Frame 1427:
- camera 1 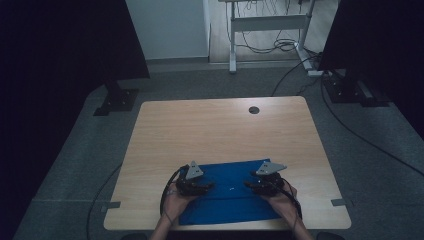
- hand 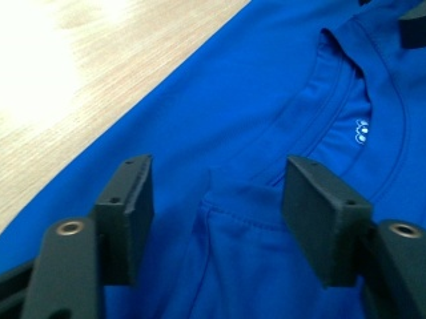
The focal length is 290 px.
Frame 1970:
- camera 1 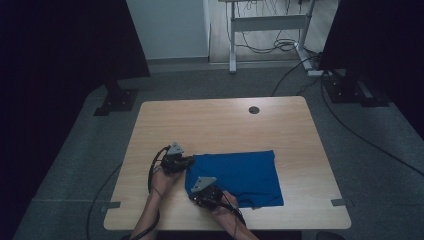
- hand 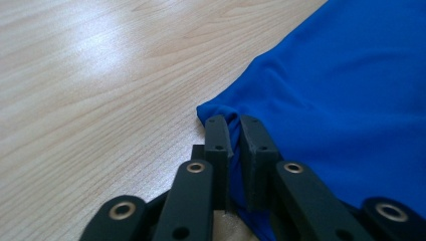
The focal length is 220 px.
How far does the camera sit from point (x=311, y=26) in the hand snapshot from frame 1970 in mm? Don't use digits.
one hundred seventy-three millimetres

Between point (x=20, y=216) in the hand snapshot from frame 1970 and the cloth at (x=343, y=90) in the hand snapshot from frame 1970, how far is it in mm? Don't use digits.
one hundred seventy-seven millimetres

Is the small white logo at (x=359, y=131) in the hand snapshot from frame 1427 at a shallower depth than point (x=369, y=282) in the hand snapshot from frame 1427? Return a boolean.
false

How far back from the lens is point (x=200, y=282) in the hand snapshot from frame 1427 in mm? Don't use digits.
one hundred twelve millimetres

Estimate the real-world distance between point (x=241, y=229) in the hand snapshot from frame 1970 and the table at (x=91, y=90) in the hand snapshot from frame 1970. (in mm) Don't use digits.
one hundred sixteen millimetres

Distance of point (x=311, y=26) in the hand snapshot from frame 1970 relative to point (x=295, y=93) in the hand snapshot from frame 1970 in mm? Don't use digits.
eighty-two millimetres

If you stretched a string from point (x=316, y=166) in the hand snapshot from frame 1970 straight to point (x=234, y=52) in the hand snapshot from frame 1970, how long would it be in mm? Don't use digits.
ninety-nine millimetres

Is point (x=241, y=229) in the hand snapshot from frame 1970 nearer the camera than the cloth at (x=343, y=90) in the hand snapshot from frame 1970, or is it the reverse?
point (x=241, y=229) in the hand snapshot from frame 1970

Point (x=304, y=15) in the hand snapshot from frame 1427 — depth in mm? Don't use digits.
two hundred ten millimetres

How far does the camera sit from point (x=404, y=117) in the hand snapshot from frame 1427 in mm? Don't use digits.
one hundred fifty-seven millimetres

